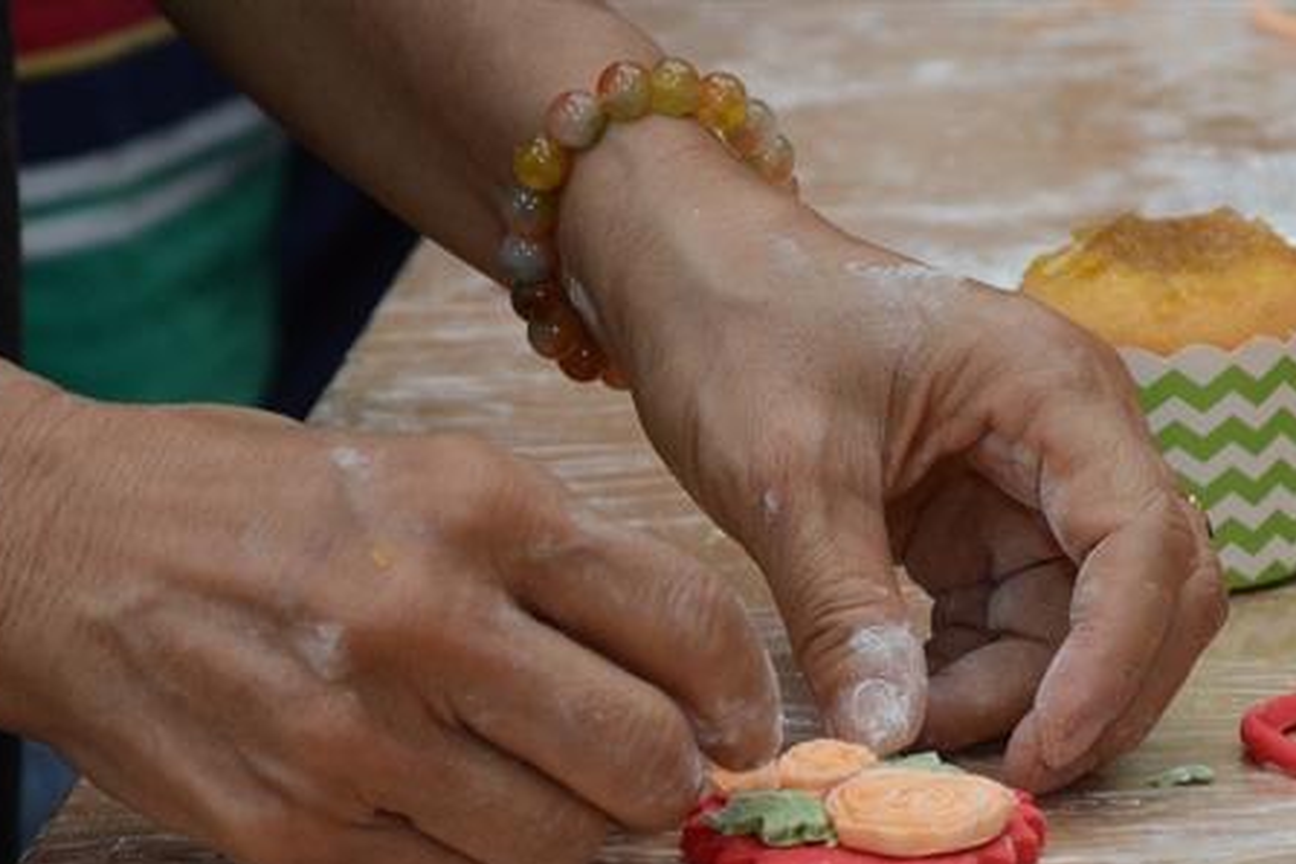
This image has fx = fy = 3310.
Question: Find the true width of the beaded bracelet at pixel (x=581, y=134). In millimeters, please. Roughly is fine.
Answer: 60 mm

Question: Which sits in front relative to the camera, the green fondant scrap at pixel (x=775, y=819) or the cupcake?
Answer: the green fondant scrap

